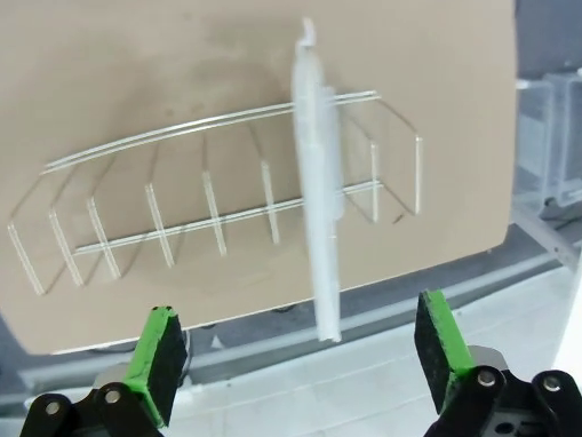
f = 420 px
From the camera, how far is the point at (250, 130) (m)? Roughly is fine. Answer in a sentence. The point at (250, 130) sits 0.35 m from the camera.
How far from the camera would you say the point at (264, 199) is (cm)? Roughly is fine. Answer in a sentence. The point at (264, 199) lies at roughly 38 cm from the camera.
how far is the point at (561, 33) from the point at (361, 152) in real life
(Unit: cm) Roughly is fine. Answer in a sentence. The point at (561, 33) lies at a distance from the point at (361, 152) of about 132 cm.
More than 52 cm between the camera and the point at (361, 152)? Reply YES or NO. NO.
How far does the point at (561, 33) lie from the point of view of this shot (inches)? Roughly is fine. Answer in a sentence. From the viewpoint of this photo, the point at (561, 33) is 45 in away.
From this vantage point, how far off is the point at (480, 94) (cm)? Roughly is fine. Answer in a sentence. The depth of the point at (480, 94) is 36 cm.
